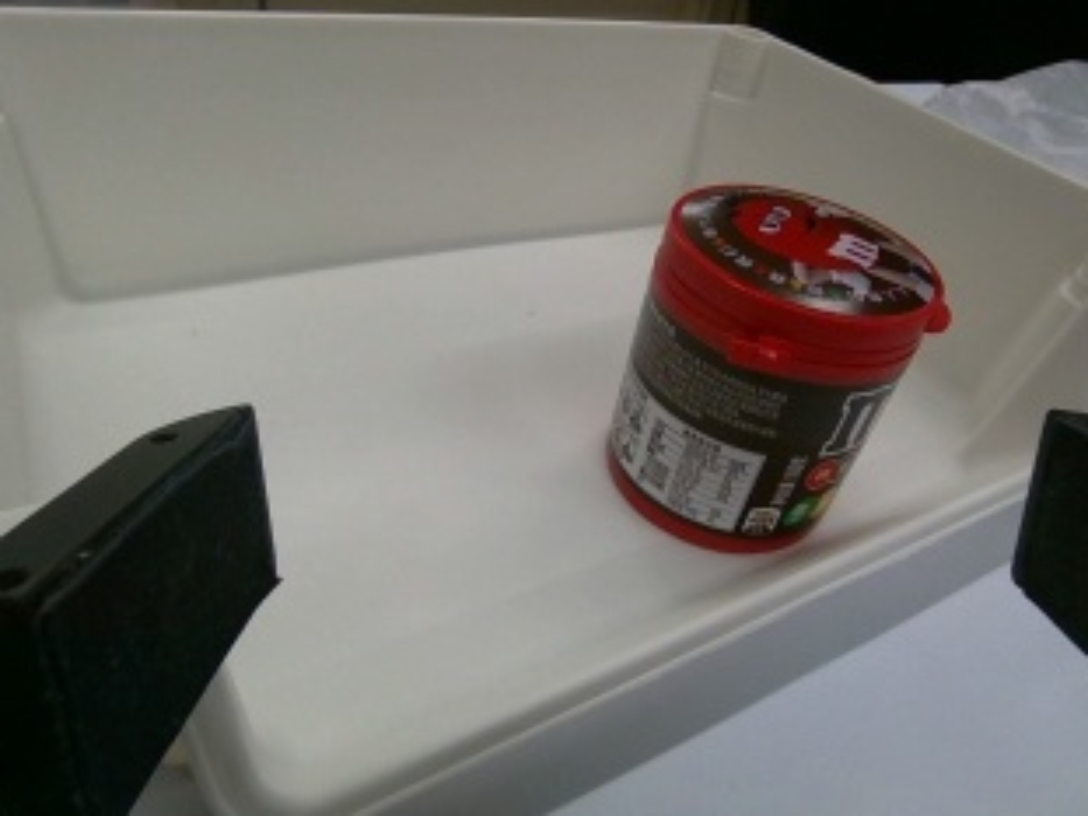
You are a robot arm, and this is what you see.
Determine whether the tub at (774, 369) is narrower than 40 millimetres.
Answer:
No.
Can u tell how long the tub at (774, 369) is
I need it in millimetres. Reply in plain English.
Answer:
The true length of the tub at (774, 369), not its pixel size, is 90 millimetres.
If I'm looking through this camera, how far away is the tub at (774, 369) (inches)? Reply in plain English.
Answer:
The distance between the lens and the tub at (774, 369) is 6.4 inches.
